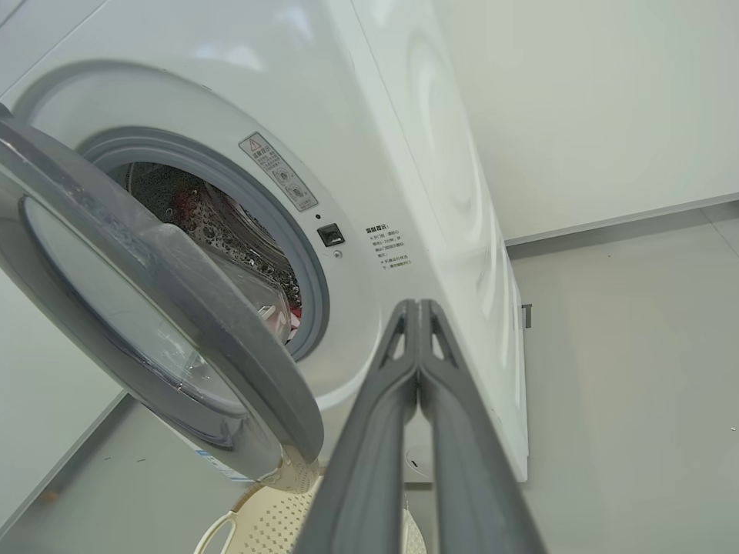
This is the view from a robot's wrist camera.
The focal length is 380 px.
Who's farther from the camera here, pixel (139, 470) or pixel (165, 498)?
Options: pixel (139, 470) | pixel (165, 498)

pixel (139, 470)

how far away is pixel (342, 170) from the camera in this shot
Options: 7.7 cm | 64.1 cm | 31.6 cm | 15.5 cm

31.6 cm

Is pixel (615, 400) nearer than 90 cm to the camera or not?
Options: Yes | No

Yes

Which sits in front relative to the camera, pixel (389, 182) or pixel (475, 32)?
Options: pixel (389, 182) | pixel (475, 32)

pixel (389, 182)

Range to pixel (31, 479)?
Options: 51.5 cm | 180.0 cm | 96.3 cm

96.3 cm

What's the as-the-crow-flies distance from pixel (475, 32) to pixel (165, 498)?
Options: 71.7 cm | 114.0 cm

114.0 cm

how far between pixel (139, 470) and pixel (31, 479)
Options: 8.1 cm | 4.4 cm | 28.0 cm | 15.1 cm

28.0 cm

